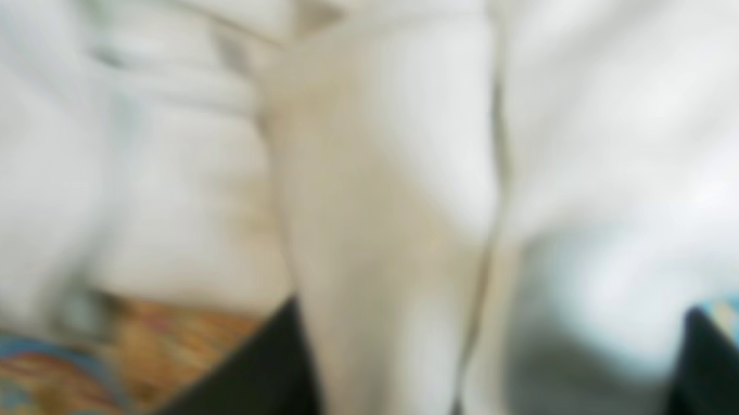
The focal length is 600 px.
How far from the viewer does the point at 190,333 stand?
0.819 feet

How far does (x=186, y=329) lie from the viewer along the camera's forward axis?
0.820 feet

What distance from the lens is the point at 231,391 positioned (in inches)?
2.80

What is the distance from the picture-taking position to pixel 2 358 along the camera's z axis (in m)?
0.27

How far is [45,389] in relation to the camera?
0.27m

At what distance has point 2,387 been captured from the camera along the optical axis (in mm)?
270

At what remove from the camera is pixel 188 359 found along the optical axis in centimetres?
25.1

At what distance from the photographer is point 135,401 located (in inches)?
10.12

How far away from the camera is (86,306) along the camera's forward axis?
0.845 ft
